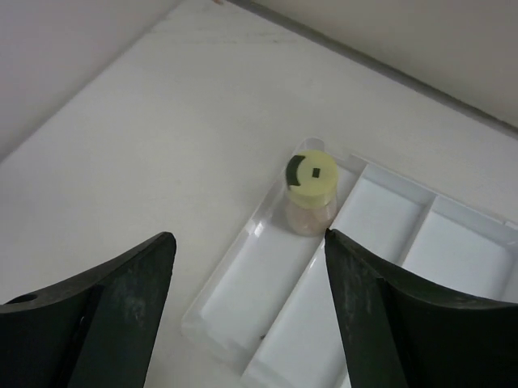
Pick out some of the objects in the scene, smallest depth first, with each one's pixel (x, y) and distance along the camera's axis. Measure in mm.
- jar with yellow lid: [312, 175], 278 mm
- white plastic tray: [266, 311], 343 mm

